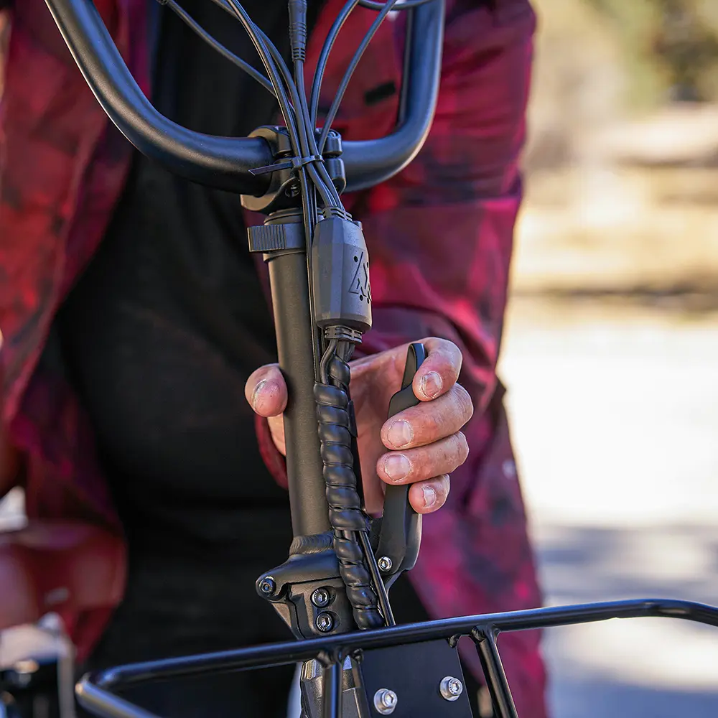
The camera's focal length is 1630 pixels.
> How much jaw opening does the spiral cable wrap at x=344, y=491 require? No need to be exact. Tell me briefly.
Around 15 mm across.
> Is the cable connector at x=340, y=273's width bigger than 12 mm? Yes or no?
Yes.
> How far off is the black zip tie at x=288, y=164 from whoever took this picture? No need to be exact. Tell me briefly.
867 mm or so.
> Which one's longer overall, the spiral cable wrap at x=344, y=491 or the cable connector at x=340, y=273? Tell me briefly.
my pick is the spiral cable wrap
